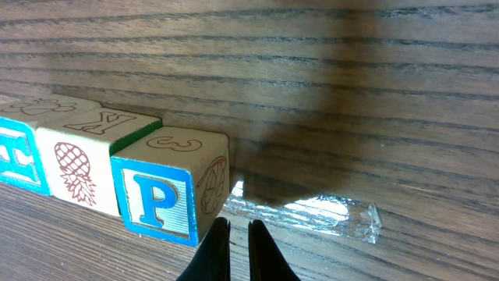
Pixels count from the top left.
Within 0.026 m, is the end effector aimed at the white pineapple-picture cube at column 78, row 168?
no
What forward advance puts the fingertips level with the blue-faced cube at column 15, row 159? No need to be exact.
0.01 m
Looking at the image, does the blue-faced cube at column 15, row 159 sit to the right of the end effector?
no
